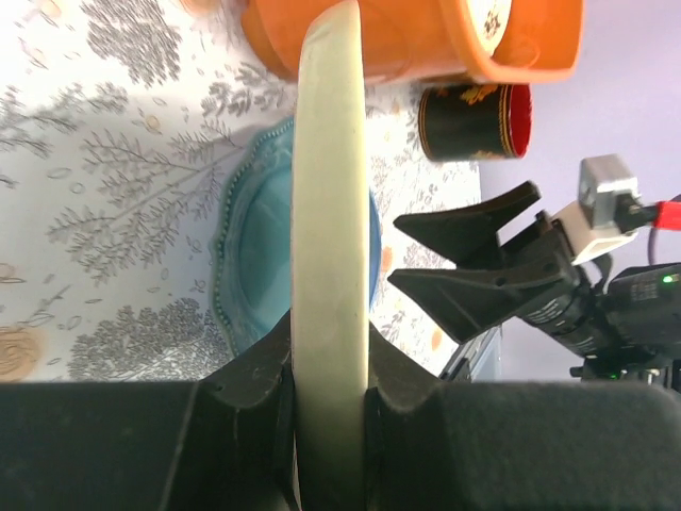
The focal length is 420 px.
farther item, the point at (x=241, y=182) vs the point at (x=305, y=261) = The point at (x=241, y=182)
farther item, the point at (x=350, y=204) vs the point at (x=285, y=86) = The point at (x=285, y=86)
farther item, the point at (x=112, y=61) vs the point at (x=596, y=51) = The point at (x=596, y=51)
distance from camera to the point at (x=46, y=319) = 219 mm
